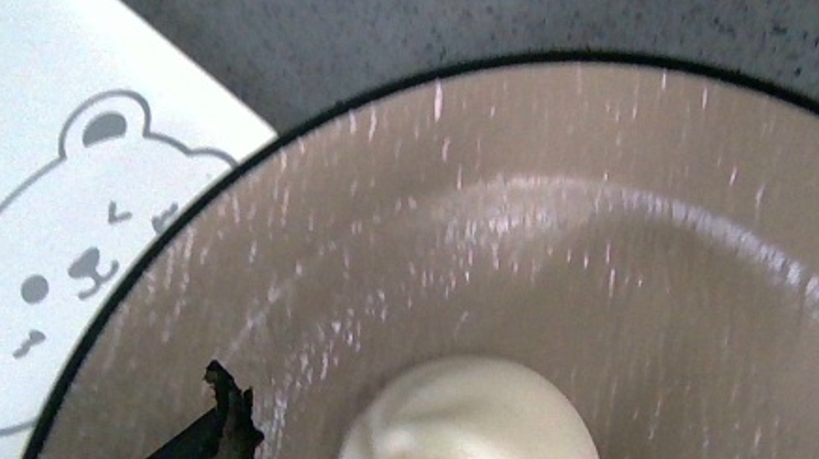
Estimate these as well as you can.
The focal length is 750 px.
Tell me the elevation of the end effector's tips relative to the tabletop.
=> 8.7 cm
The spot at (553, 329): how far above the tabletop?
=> 2.4 cm
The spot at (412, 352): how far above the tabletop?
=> 2.4 cm
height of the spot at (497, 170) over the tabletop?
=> 3.9 cm
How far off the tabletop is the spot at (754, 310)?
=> 3.1 cm
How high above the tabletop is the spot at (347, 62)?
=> 0.0 cm
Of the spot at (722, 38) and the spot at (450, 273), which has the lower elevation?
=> the spot at (722, 38)
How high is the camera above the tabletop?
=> 18.8 cm
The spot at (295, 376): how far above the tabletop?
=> 2.8 cm
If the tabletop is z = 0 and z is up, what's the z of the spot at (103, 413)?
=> 4.7 cm
